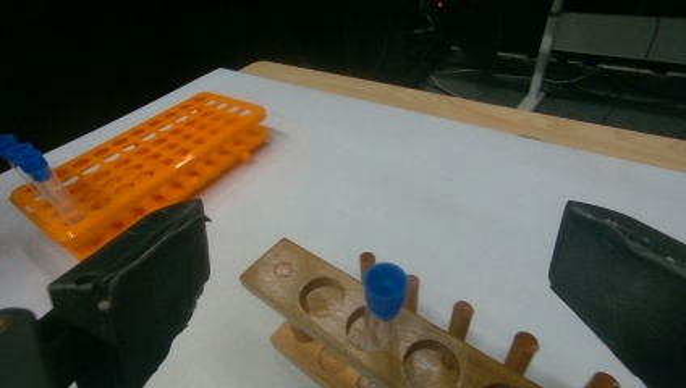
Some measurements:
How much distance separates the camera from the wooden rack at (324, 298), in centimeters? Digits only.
18.0

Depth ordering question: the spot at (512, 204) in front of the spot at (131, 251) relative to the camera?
no

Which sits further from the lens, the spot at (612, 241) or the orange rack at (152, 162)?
orange rack at (152, 162)

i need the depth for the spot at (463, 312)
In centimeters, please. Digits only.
17.2

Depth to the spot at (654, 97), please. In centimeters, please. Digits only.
157.7

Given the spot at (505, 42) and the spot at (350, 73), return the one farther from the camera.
spot at (505, 42)

